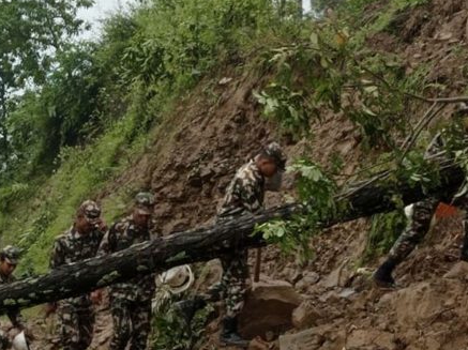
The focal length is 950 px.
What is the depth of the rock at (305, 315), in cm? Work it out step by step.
Endpoints: (292, 315), (321, 315)
Real size: about 26.0 cm
Apparent size = 321 - 292 = 29 px
Depth = focal length * real size / apparent size = 950 * 26.0 / 29 = 851.7 cm
